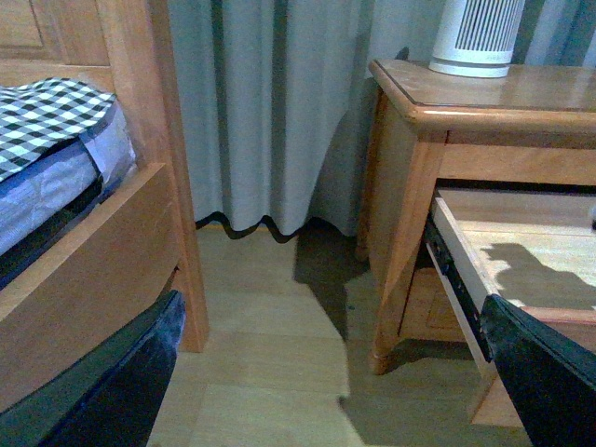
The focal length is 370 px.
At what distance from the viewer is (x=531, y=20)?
2.344 ft

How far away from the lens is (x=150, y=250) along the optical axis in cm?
46.4

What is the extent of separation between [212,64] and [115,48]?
458mm

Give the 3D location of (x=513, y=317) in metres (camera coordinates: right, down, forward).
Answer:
(0.052, 0.021, 0.088)

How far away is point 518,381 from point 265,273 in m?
0.867

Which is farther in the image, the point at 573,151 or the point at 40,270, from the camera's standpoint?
the point at 573,151

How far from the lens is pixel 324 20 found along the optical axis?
2.491ft

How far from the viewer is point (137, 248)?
0.430m

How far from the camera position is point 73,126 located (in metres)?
0.360

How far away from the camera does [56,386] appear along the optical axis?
0.213 ft

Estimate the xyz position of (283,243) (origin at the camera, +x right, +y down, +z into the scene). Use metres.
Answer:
(-0.041, 0.042, 1.071)

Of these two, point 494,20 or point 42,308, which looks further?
point 494,20

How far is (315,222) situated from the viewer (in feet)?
3.868

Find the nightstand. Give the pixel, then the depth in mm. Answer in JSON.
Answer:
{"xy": [411, 187], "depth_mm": 473}

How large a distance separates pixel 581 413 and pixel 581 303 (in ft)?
1.072

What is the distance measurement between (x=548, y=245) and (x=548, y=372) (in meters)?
0.401

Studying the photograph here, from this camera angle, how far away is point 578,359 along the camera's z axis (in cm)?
7.3

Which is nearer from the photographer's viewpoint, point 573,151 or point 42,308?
point 42,308
